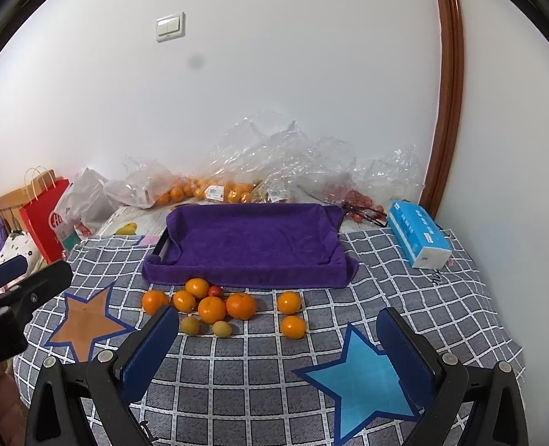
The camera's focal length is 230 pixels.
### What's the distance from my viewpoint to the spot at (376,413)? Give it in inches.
7.1

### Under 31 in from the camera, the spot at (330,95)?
Yes

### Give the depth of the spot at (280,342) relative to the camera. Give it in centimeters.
27.5

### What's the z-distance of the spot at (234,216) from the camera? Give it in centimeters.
51.6

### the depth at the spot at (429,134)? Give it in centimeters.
56.2

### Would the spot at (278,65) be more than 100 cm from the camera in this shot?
No

